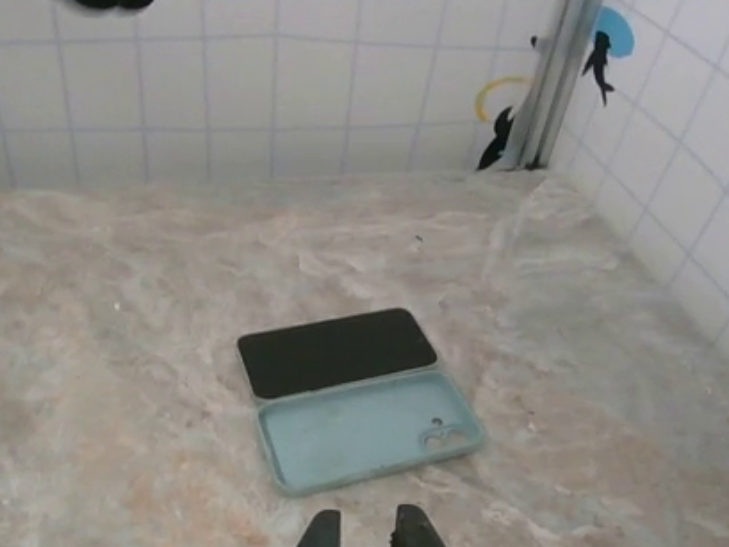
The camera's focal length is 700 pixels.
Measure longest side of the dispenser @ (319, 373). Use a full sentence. I don't see any dispenser in this image.
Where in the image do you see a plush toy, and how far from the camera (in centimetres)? The camera can't see the plush toy from here.
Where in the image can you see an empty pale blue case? (368, 430)
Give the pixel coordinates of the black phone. (335, 353)
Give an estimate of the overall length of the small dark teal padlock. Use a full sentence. I don't see a small dark teal padlock.
